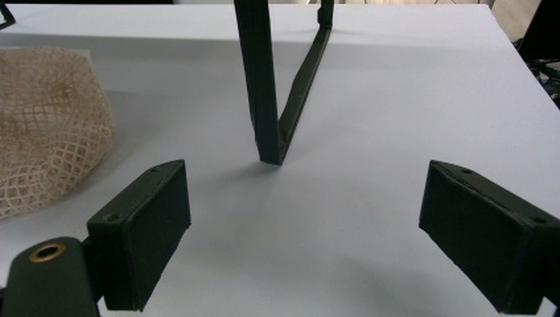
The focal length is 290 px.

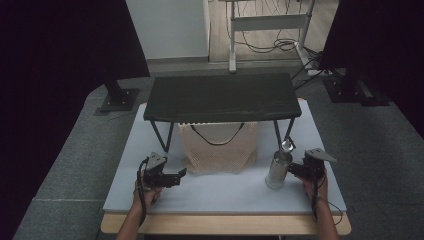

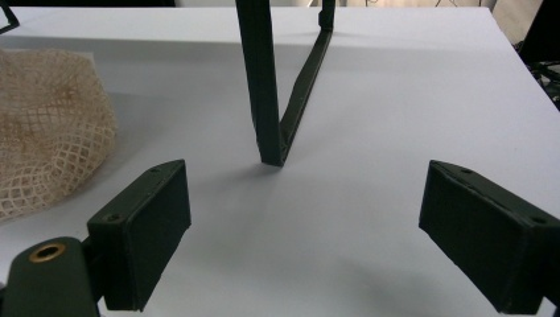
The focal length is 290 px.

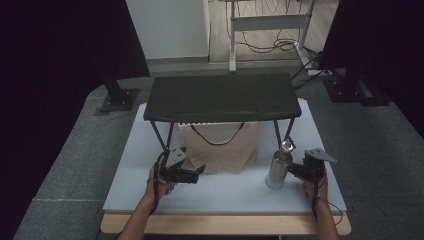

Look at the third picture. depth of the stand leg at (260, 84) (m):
0.128
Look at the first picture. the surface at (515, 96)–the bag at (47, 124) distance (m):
0.305
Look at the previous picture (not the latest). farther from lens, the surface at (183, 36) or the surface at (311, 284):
surface at (183, 36)
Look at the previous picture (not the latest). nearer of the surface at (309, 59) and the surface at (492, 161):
surface at (492, 161)
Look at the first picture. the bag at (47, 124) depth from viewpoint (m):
0.169
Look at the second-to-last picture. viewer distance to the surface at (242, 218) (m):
0.147
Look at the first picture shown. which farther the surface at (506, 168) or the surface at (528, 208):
surface at (506, 168)
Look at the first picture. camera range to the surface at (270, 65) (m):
0.121
